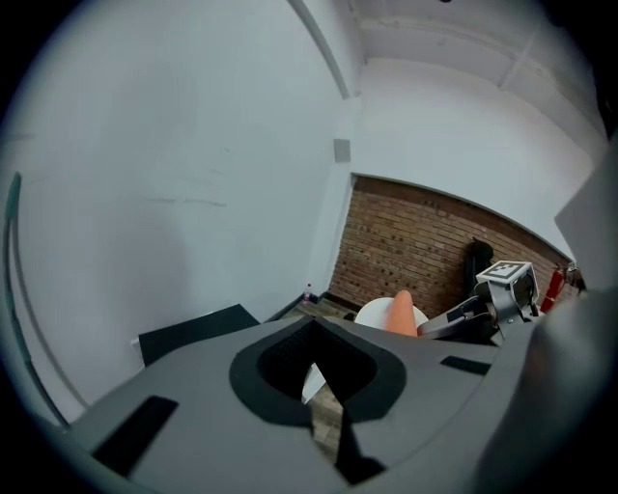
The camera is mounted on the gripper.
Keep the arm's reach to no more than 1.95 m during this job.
Work out how far the surface at (346, 312) is from the carrot at (402, 314). Report lengths in centimetres. Use a full sentence.
Answer:
The actual distance between the surface at (346, 312) and the carrot at (402, 314) is close to 146.1 centimeters.
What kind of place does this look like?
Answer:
an indoor room with white and brick walls
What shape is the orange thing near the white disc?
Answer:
tapered, with a rounded tip
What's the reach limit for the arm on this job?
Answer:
1.95 m
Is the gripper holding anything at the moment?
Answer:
It doesn't appear to be holding anything.
Depth to the carrot at (402, 314), please. Report lengths in centimetres. Use a full sentence.
Answer:
The distance between the lens and the carrot at (402, 314) is 17.2 centimeters.
